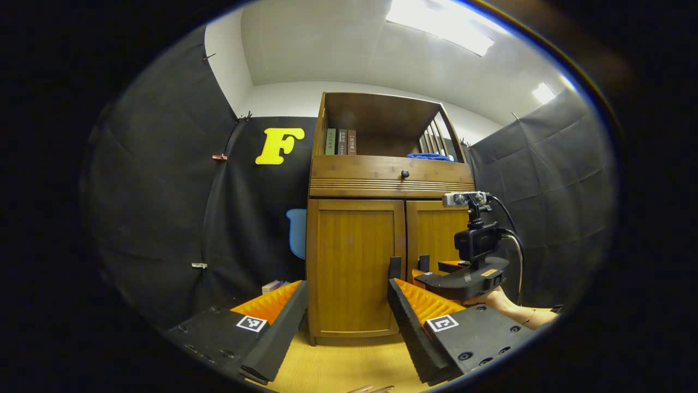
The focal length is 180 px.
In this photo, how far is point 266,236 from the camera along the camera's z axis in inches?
33.90

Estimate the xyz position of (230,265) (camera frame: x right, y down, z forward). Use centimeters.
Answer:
(-65.5, 42.1, 74.9)

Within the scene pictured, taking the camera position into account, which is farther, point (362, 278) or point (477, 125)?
point (477, 125)

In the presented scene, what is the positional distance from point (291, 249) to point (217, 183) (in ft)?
2.021

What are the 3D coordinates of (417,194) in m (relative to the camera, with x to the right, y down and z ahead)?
(0.214, -0.016, 0.500)

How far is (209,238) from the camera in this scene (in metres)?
0.701

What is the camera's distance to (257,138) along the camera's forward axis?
99.4 centimetres

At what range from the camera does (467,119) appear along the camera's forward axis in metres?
1.880

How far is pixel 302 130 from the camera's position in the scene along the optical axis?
1.079 metres

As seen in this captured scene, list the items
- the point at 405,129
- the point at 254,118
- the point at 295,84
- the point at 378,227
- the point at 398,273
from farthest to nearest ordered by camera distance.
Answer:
1. the point at 295,84
2. the point at 254,118
3. the point at 405,129
4. the point at 378,227
5. the point at 398,273

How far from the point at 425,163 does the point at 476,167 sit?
41.51 inches

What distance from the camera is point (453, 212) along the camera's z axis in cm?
49.7

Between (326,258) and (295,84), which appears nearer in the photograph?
(326,258)

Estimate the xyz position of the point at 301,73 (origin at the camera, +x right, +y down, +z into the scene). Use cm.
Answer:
(-58.6, -181.8, 163.0)

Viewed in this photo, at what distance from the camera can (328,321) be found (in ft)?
1.328

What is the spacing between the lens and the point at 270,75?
60.86 inches

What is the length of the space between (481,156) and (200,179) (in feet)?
6.506

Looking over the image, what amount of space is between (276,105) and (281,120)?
2.534 ft

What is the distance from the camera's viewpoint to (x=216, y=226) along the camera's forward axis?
2.485 ft

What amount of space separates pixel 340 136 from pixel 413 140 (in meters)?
0.514

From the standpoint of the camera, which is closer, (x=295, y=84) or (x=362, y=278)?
(x=362, y=278)

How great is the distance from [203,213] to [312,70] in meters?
2.139

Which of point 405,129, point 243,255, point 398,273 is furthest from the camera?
point 405,129
